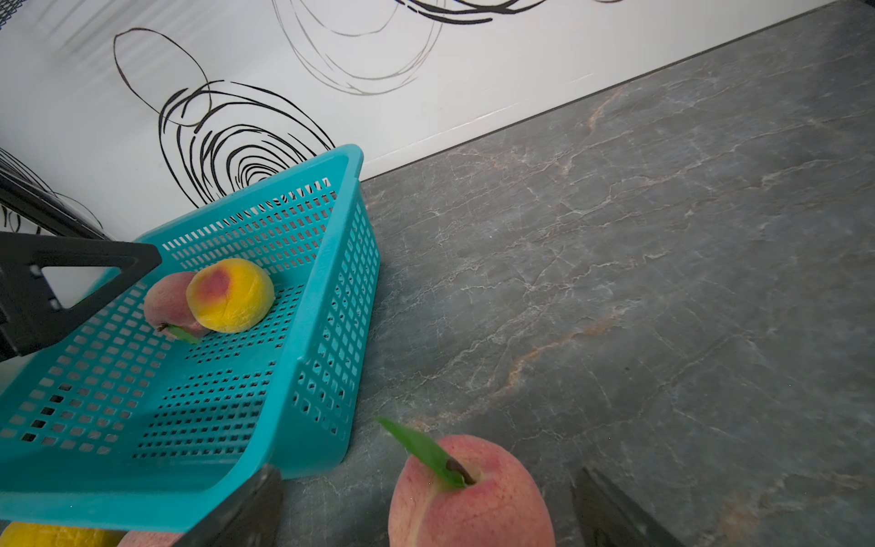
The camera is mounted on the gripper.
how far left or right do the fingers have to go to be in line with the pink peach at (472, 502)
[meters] right by 0.017 m
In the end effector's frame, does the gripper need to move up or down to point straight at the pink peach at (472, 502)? down
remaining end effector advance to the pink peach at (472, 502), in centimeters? roughly 0.9 cm
